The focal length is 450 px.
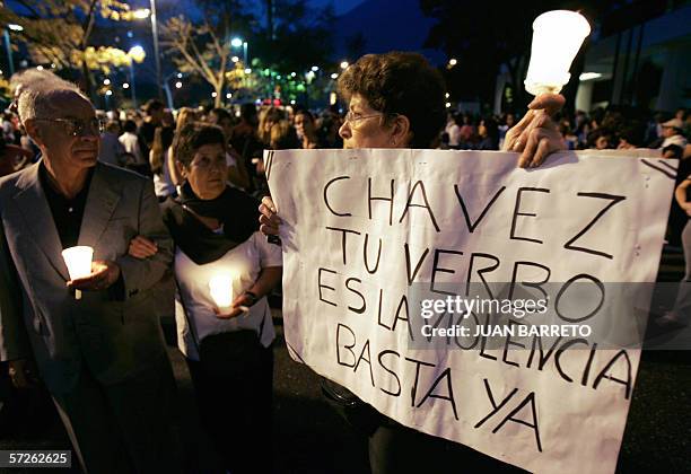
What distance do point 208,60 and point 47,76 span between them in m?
31.8

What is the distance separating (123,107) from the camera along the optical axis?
4956 cm

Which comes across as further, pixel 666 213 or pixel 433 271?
pixel 433 271

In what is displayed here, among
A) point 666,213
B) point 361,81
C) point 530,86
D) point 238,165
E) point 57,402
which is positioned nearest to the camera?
point 666,213

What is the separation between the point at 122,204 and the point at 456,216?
1493mm

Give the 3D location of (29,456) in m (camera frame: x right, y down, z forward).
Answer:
(-1.96, 1.36, 2.78)

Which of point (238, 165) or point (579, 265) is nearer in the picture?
point (579, 265)

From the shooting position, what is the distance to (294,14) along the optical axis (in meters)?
33.4

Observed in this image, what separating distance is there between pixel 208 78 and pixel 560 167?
29313mm

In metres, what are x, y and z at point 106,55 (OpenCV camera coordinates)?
(-6.83, -5.18, 12.78)

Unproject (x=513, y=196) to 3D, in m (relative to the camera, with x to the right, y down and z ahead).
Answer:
(0.44, -0.10, 1.17)

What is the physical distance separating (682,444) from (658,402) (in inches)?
18.3

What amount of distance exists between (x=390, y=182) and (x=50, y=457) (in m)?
2.86

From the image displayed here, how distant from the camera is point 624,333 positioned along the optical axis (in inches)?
43.0

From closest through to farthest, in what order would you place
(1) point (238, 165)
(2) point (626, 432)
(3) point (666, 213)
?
(3) point (666, 213), (2) point (626, 432), (1) point (238, 165)

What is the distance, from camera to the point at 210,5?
1000 inches

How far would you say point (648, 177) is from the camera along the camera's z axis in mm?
1014

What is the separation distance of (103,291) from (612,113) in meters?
8.06

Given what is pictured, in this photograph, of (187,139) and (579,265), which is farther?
(187,139)

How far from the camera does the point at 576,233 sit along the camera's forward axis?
3.65 ft

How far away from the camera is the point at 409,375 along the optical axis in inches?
54.0

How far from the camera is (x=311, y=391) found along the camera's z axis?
3.35m

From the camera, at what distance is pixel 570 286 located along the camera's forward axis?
1.14 metres
